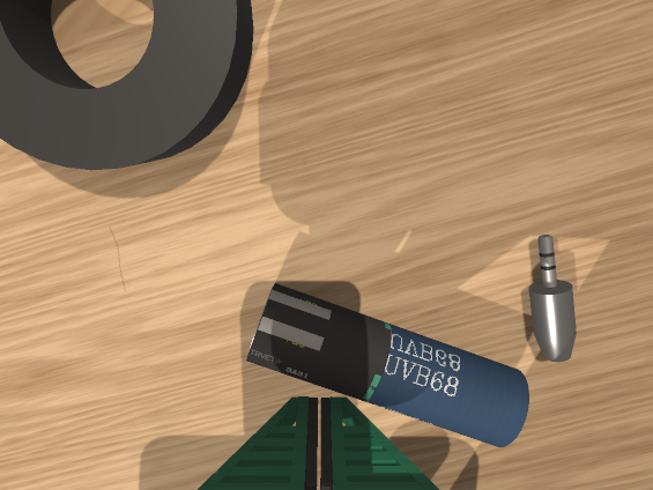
Input: the plug @ column 553, row 307 further than 30cm from cam
Return a boolean.
Output: false
Input: i need the depth for pixel column 586, row 120
Reply in plain English.
Output: Pixel column 586, row 120 is at a depth of 11.8cm.
Input: Find the distance between pixel column 75, row 64 and the camera. Reply in plain English.
Output: The distance between the lens and pixel column 75, row 64 is 11.8cm.
Input: 25cm: is the battery @ column 390, row 366 farther than that from the camera? Return a boolean.
Output: false
Input: If you measured from the camera, would pixel column 162, row 146 or pixel column 67, row 276 be closer? Reply in plain English.
Output: Of pixel column 162, row 146 and pixel column 67, row 276, the shallower in depth is pixel column 162, row 146.
Input: nearer the camera? pixel column 603, row 142 or pixel column 164, row 403
Reply in plain English.
Output: Between pixel column 603, row 142 and pixel column 164, row 403, the one closer to the camera is pixel column 603, row 142.
